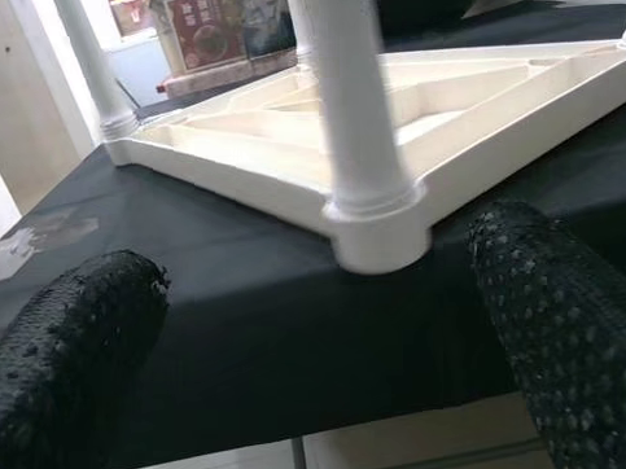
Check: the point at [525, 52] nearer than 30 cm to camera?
No.
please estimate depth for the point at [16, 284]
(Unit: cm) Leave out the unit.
40.3
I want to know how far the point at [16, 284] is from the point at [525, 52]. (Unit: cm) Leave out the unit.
49.6
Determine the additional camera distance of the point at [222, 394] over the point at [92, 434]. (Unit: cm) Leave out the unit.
25.2
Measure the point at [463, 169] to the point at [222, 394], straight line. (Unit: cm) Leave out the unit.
19.9
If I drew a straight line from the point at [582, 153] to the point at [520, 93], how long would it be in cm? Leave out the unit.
8.0
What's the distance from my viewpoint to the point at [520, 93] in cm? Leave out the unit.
42.0
